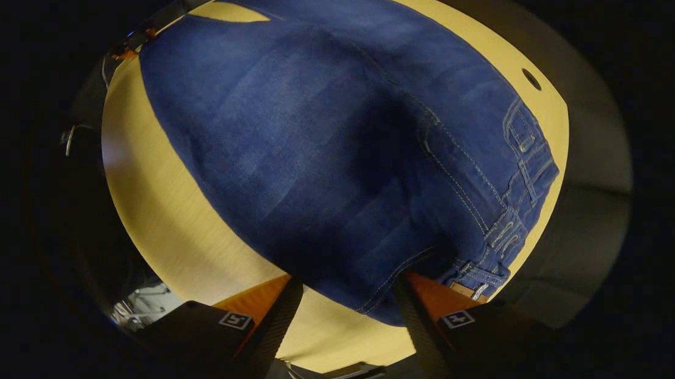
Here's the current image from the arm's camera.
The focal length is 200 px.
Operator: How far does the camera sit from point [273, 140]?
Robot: 122 mm.
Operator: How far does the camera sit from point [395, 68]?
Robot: 125 mm.
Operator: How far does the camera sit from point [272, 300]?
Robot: 91 mm.
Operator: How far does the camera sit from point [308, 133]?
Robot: 123 mm.
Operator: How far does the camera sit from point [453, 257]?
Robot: 127 mm.
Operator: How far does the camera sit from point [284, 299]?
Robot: 98 mm.
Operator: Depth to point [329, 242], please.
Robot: 128 mm.
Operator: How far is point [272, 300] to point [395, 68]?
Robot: 206 mm.
